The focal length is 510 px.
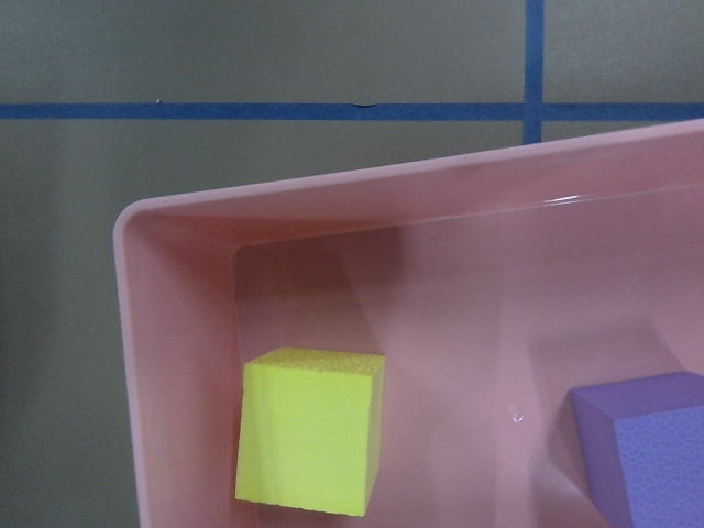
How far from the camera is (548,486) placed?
0.275 m

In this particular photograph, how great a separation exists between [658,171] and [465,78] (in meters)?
0.114

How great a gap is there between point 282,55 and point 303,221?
0.380 feet

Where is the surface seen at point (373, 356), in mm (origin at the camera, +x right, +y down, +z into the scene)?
(12, 53, 282)

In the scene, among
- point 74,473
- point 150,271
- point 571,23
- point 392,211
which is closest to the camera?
point 150,271

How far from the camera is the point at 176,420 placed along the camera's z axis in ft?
0.758

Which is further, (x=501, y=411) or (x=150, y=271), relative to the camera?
(x=501, y=411)

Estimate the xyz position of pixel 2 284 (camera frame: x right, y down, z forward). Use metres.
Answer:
(-0.226, 0.014, 0.327)

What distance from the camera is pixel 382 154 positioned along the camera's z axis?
29.6 centimetres

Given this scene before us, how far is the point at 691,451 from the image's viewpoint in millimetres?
213

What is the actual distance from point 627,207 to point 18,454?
396 mm

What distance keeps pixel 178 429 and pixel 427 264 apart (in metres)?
0.154

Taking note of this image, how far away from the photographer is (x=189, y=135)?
0.312 m

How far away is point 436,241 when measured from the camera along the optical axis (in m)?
0.287

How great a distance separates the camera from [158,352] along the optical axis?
22.4 centimetres

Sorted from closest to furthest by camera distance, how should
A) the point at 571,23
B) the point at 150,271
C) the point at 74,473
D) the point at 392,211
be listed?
1. the point at 150,271
2. the point at 392,211
3. the point at 571,23
4. the point at 74,473

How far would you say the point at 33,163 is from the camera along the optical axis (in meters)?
0.327

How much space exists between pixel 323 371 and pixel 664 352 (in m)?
0.183

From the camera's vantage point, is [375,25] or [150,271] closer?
[150,271]

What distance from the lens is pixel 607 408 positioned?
0.769ft

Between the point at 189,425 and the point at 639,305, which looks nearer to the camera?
the point at 189,425

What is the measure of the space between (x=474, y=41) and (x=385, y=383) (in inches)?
7.95

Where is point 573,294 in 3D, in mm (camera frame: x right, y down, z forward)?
(121, 18, 277)
